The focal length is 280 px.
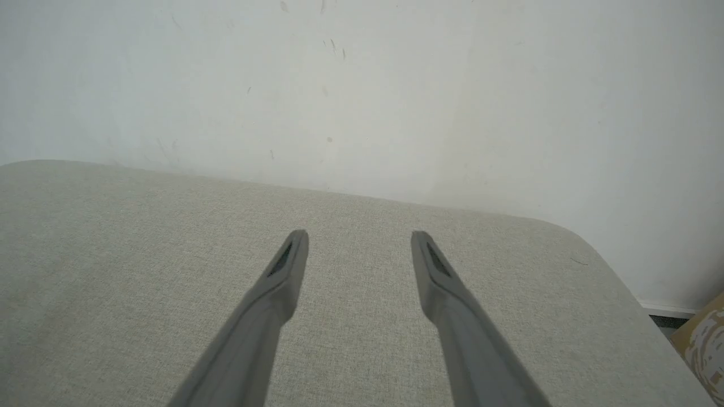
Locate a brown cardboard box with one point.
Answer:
(702,344)

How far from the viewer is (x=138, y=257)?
284 millimetres

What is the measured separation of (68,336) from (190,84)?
461 millimetres

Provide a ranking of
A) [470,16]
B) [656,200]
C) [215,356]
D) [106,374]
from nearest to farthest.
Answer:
[215,356]
[106,374]
[470,16]
[656,200]

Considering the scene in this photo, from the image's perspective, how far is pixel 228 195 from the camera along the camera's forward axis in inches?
16.03

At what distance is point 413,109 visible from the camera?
0.482 meters

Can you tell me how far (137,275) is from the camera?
0.265 meters

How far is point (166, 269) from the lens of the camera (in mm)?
273

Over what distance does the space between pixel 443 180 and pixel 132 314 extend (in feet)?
1.645

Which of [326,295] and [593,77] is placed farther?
[593,77]

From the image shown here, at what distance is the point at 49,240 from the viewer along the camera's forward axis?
29.5cm

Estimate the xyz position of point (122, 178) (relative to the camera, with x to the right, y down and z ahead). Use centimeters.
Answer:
(-38.1, -4.3, 43.4)

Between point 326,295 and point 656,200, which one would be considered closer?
point 326,295

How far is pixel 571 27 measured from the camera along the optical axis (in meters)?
0.384

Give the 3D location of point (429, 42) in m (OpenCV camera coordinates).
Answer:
(0.106, -0.251, 0.421)

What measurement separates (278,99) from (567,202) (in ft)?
1.930

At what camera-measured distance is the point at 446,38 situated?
41.5cm

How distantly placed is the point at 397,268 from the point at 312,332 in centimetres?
11.4
